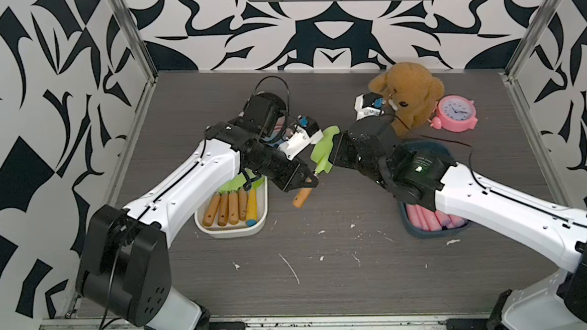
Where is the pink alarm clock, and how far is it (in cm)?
(453, 113), 110.1 cm
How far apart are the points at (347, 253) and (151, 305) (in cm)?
49.0
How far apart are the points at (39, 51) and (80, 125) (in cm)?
20.6
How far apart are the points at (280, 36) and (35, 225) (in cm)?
80.9
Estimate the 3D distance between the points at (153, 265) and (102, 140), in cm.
69.7
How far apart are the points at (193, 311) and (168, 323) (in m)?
0.056
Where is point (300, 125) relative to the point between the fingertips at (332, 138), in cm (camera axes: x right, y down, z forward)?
-6.6, -2.9, -3.7
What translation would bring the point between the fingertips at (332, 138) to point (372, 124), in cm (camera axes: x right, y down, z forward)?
5.2, -3.7, -21.0
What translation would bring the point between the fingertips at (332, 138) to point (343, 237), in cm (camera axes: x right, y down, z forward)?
2.9, 23.8, 9.7
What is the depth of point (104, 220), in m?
0.457
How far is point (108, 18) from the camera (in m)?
1.043
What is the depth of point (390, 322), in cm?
79.1
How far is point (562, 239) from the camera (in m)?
0.443
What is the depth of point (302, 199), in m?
0.813
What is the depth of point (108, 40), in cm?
103.1
